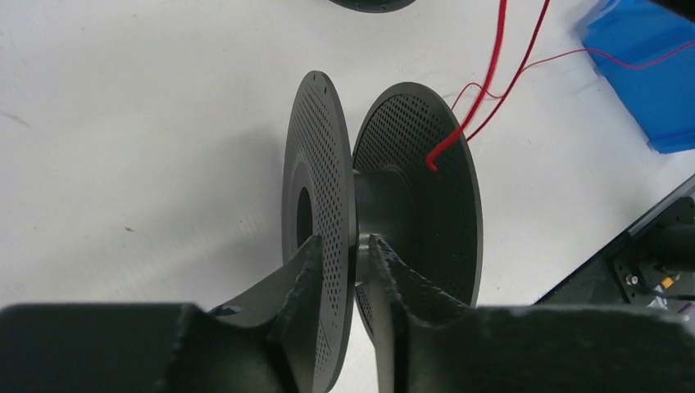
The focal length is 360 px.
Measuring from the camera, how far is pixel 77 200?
0.284 metres

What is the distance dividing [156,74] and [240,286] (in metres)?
0.201

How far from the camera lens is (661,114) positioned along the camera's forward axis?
18.57 inches

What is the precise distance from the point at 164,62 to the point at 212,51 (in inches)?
1.71

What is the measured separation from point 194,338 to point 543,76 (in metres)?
0.531

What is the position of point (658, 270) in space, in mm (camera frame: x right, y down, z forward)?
(421, 95, 473)

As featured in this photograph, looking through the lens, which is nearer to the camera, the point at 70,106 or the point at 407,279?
the point at 407,279

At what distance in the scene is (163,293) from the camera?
296mm

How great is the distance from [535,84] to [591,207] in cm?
17.7

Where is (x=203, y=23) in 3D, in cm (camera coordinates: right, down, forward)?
(-13.6, -16.6, 32.9)

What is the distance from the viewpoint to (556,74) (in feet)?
1.525

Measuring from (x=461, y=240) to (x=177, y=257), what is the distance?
242mm

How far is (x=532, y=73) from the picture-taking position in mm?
452

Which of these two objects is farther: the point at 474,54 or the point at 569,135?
the point at 569,135

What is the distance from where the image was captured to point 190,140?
12.39 inches

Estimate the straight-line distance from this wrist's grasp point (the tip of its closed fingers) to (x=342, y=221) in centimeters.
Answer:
1.0

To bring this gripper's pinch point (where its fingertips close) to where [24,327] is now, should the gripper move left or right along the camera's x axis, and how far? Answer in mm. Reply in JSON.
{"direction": "left", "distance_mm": 27}

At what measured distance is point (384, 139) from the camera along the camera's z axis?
22.2cm

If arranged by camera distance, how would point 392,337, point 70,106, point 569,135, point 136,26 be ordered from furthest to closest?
point 569,135 → point 136,26 → point 70,106 → point 392,337

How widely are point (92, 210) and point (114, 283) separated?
6.2 centimetres

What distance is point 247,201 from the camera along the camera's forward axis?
1.067 ft

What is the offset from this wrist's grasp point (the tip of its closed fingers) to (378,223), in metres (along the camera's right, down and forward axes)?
(0.017, -0.006, 0.038)

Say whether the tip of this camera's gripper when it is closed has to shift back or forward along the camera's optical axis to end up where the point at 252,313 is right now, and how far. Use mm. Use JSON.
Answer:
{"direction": "back", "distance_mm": 81}

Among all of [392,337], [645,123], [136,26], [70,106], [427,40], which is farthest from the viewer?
[645,123]

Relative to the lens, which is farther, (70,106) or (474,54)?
(474,54)

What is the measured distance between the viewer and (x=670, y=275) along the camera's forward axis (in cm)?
48.1

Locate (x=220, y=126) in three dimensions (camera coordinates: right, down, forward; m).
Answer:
(-0.118, -0.068, 0.324)
